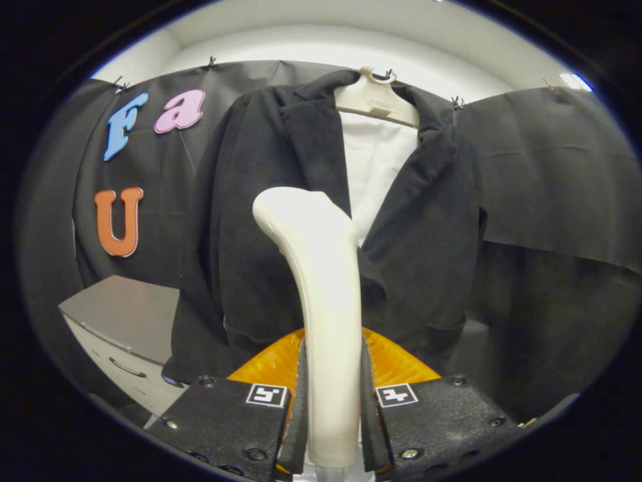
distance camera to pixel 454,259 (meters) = 0.24
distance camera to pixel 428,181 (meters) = 0.22
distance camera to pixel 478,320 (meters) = 0.60
